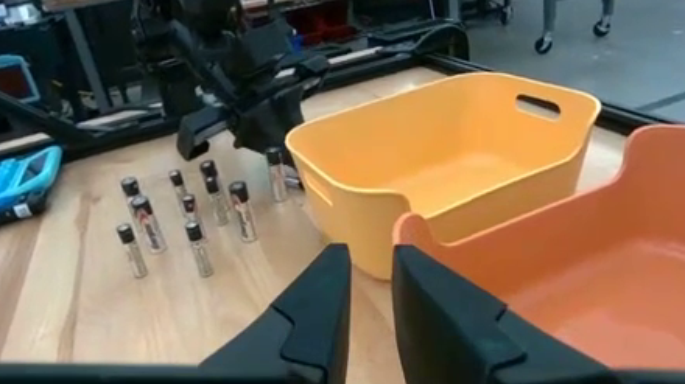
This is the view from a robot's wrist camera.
[request] In the end effector frame, what up/down move lines me up with the orange bin at (x=659, y=271), in inches?
[reply] Around 4.0 inches down, I think.
[request] Horizontally speaking, is the battery at (x=140, y=204) right of the tool tip?
[reply] no
[request] L/R offset to the orange bin at (x=659, y=271) from the tips, in inches?
[reply] Maybe 7.3 inches to the right.
[request] Is the battery at (x=140, y=204) beyond where the jaws end up after a 8 inches advance along their pointing direction?
[reply] yes
[request] Tell me the sideways distance I'd have to cover to line up with the yellow bin at (x=449, y=153). In inches, please.
[reply] Around 4.0 inches to the right.
[request] If the hand keeps moving straight where it points, how far until the fingertips are level with the yellow bin at (x=449, y=153), in inches?
[reply] 13.2 inches more.
[request] the depth at the orange bin at (x=659, y=271), in inches?
[reply] Around 11.6 inches.
